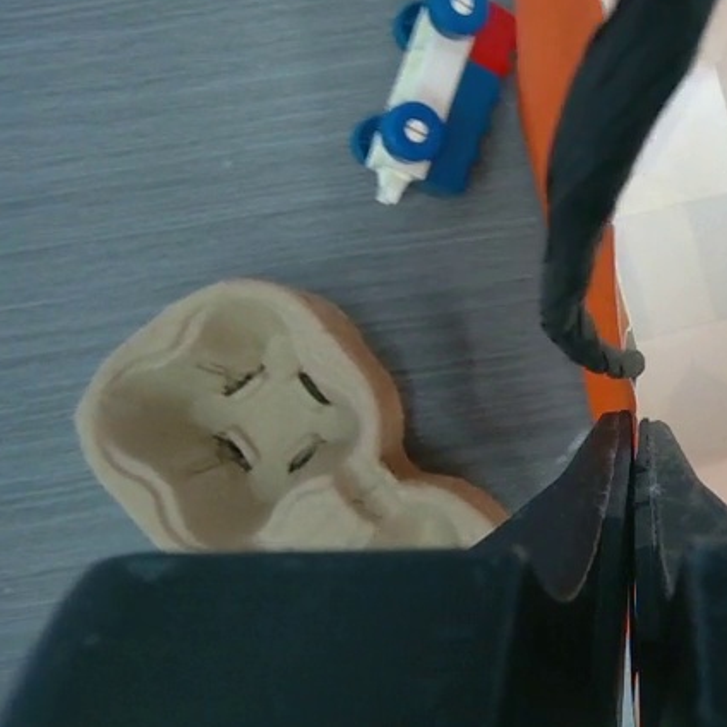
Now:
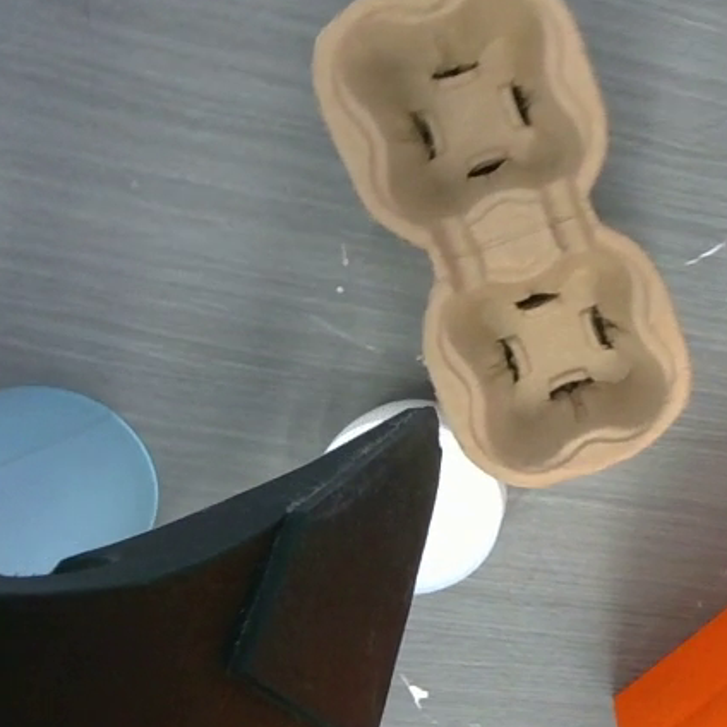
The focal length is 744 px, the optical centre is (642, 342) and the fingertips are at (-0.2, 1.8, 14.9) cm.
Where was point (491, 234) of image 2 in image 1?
[295, 534]
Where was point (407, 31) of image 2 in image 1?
[161, 374]
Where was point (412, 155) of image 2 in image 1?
[214, 480]
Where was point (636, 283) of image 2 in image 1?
[459, 527]
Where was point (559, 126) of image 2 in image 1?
[341, 400]
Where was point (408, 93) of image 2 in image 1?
[204, 419]
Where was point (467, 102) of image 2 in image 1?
[264, 404]
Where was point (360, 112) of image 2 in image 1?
[137, 466]
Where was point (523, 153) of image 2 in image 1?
[334, 431]
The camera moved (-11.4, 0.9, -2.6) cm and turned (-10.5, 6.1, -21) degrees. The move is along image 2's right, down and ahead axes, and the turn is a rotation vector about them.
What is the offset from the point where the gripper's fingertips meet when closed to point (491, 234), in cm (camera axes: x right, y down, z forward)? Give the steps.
Match in image 1: (295, 534)
Lens distortion: small
Without the rotation = (295, 534) rotated by (10.5, -6.1, 21) degrees = (177, 247)
Parallax in x = 177 - 491 = -314 px
Pixels from centre = 177 - 642 = -465 px
Depth = (focal length * move right - pixels from centre * move ahead) / parallax = (744 * (-11.4) - (-465) * (-2.6)) / (-314) = (-8481.6 - 1209) / (-314) = -9690.6 / (-314) = 30.9 cm
Right of the camera = (x - centre x) * depth / focal length = (491 - 642) * 30.9 / 744 = -6.3 cm
Down from the camera = (y - centre y) * depth / focal length = (234 - 342) * 30.9 / 744 = -4.5 cm
From the fingertips = (right, down, depth) - fingertips = (-6.3, -4.5, 30.9) - (-0.2, 1.8, 14.9) = (-6.1, -6.3, 16.0) cm
Is that point where the fingertips would close? no
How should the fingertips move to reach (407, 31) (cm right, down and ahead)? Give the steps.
Match in image 1: (161, 374)
Lens distortion: small
Without the rotation = (161, 374) rotated by (10.5, -6.1, 21) degrees = (73, 26)
Parallax in x = 73 - 407 = -334 px
Pixels from centre = 73 - 642 = -569 px
Depth = (focal length * move right - pixels from centre * move ahead) / parallax = (744 * (-11.4) - (-569) * (-2.6)) / (-334) = (-8481.6 - 1479.4) / (-334) = -9961 / (-334) = 29.8 cm
Right of the camera ~ -9.5 cm
Down from the camera ~ -12.6 cm
From the fingertips = (right, down, depth) - fingertips = (-9.5, -12.6, 29.8) - (-0.2, 1.8, 14.9) = (-9.3, -14.4, 14.9) cm
Is that point where the fingertips would close? no
